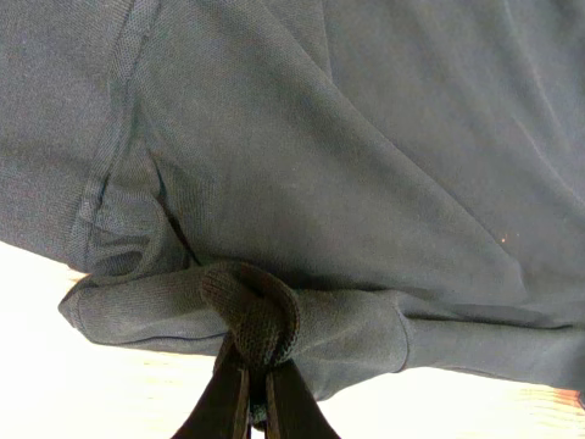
Query: What's the depth to the shirt at (358, 159)?
a: 49mm
b: 106mm
c: 23mm
d: 229mm
Result: d
Query: How distant is the shirt at (358, 159) from the spot at (179, 73)?
a: 22mm
b: 49mm
c: 236mm
d: 108mm
Result: d
Query: Along the viewing direction, how far away is the spot at (124, 353)?
a: 188mm
b: 552mm
c: 945mm
d: 322mm
Result: a
Query: Need depth of the spot at (341, 122) from the camera.
a: 218mm
b: 113mm
Result: a
Query: camera to the spot at (506, 222) distance pls
a: 647mm
b: 319mm
c: 1311mm
Result: b
Query: Compute the depth of the spot at (155, 29) in camera coordinates.
a: 253mm
b: 169mm
Result: b
Query: In this picture, how far from the camera is the spot at (367, 111)?
a: 874mm
b: 362mm
c: 563mm
d: 233mm
Result: d
Query: Quick one: depth of the spot at (179, 73)?
a: 176mm
b: 411mm
c: 116mm
d: 269mm
Result: a
